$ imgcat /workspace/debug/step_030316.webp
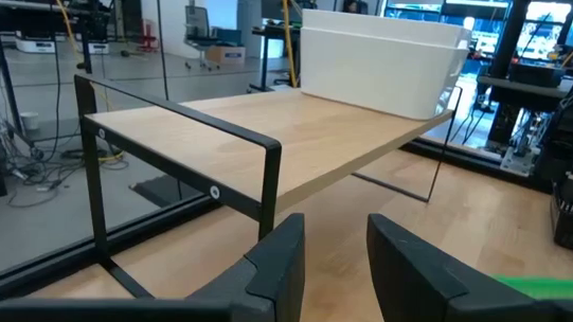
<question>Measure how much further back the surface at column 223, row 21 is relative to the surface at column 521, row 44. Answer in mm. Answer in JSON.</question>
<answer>{"result_mm": 4112}</answer>
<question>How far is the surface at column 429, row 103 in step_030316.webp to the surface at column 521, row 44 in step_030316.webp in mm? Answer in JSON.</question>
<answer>{"result_mm": 891}</answer>
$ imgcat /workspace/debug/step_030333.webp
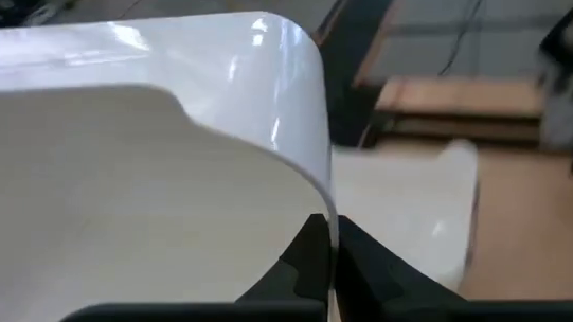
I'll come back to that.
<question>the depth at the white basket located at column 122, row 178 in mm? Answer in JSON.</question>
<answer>{"result_mm": 160}</answer>
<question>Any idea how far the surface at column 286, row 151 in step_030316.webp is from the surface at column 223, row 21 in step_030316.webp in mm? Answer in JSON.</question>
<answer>{"result_mm": 5361}</answer>
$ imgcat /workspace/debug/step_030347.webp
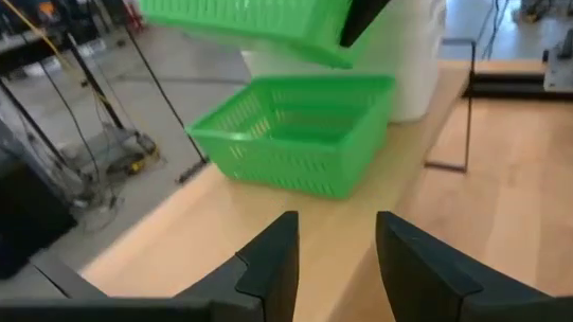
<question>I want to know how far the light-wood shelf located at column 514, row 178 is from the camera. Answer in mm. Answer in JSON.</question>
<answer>{"result_mm": 433}</answer>
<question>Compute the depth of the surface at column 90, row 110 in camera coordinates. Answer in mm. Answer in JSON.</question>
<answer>{"result_mm": 3483}</answer>
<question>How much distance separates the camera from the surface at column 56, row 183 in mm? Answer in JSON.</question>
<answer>{"result_mm": 2262}</answer>
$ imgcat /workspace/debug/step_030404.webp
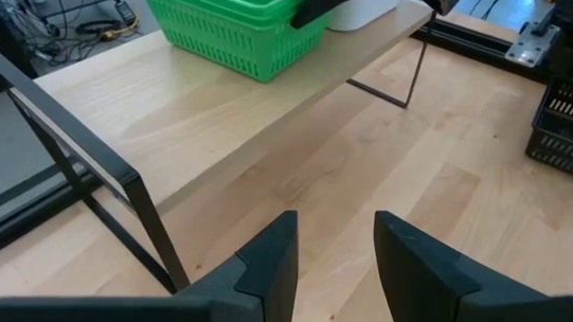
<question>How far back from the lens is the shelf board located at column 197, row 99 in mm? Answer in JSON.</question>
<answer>{"result_mm": 285}</answer>
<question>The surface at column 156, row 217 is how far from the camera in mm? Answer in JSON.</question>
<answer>{"result_mm": 210}</answer>
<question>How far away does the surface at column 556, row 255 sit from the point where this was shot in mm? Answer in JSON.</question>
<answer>{"result_mm": 343}</answer>
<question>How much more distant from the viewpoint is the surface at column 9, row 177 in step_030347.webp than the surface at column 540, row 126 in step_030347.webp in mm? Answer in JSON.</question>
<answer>{"result_mm": 1378}</answer>
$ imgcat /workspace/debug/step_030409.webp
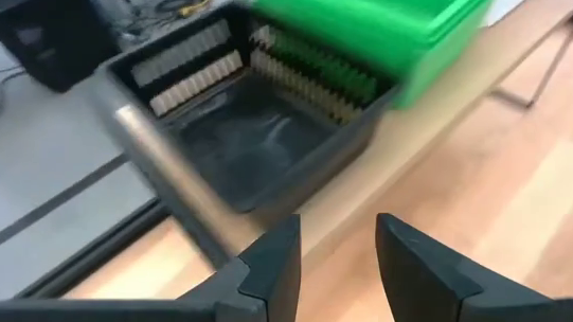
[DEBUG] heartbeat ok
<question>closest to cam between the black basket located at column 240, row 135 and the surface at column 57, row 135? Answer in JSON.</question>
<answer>{"result": "black basket located at column 240, row 135"}</answer>
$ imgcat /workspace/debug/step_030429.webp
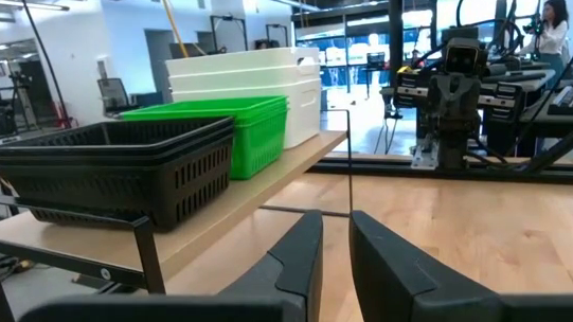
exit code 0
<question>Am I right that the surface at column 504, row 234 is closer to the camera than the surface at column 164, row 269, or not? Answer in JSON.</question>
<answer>{"result": false}</answer>
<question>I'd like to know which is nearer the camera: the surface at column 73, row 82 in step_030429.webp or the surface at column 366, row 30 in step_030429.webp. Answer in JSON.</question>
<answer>{"result": "surface at column 366, row 30 in step_030429.webp"}</answer>
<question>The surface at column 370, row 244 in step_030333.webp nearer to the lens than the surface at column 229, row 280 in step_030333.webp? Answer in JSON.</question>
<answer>{"result": true}</answer>
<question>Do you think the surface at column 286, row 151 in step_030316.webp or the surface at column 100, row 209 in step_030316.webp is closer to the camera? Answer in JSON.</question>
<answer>{"result": "surface at column 286, row 151 in step_030316.webp"}</answer>
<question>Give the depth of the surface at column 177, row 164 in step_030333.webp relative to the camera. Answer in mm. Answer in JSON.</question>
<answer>{"result_mm": 156}</answer>
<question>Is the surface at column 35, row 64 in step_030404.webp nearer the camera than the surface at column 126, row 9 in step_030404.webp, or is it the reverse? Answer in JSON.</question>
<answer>{"result": "surface at column 35, row 64 in step_030404.webp"}</answer>
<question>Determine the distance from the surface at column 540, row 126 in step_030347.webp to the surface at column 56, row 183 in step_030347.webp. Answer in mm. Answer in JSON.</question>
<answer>{"result_mm": 2575}</answer>
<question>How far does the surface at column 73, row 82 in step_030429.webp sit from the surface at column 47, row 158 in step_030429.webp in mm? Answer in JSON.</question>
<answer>{"result_mm": 6014}</answer>
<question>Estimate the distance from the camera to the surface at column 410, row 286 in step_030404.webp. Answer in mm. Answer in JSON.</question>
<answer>{"result_mm": 74}</answer>
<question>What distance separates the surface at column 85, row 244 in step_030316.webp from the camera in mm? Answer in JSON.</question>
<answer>{"result_mm": 334}</answer>
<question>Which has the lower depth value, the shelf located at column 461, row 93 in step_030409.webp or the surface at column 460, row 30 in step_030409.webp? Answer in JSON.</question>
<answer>{"result": "surface at column 460, row 30 in step_030409.webp"}</answer>
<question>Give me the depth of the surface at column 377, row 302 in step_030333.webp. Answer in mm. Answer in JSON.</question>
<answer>{"result_mm": 61}</answer>
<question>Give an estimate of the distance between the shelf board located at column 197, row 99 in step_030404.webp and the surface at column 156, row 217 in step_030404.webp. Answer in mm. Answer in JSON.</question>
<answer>{"result_mm": 113}</answer>
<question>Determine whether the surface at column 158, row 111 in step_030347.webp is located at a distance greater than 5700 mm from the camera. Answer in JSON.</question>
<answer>{"result": false}</answer>
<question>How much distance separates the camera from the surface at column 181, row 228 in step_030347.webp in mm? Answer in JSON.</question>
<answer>{"result_mm": 280}</answer>
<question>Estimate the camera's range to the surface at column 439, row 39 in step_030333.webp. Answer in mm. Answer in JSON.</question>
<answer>{"result_mm": 2259}</answer>
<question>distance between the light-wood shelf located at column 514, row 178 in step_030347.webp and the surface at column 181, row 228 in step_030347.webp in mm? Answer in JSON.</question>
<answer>{"result_mm": 415}</answer>
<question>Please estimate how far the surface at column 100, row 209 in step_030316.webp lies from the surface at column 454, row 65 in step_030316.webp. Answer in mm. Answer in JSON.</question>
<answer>{"result_mm": 396}</answer>
